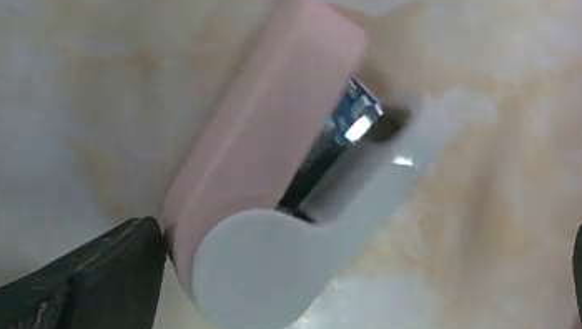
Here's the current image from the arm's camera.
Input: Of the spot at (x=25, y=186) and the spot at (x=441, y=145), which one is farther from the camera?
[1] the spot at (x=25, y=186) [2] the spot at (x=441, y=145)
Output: [2]
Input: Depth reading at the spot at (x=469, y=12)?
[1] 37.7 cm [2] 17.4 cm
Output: [2]
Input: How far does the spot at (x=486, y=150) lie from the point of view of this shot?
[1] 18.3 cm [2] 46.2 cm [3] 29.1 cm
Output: [1]
